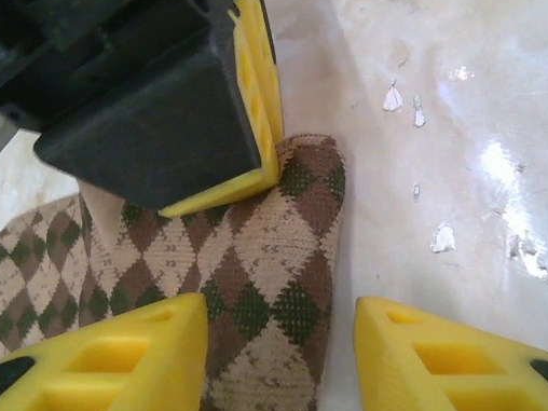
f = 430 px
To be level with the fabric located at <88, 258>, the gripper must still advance 0.08 m.
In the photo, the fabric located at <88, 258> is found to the left of the gripper.
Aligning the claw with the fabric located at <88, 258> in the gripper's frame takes 0.08 m to the left and 0.05 m down.
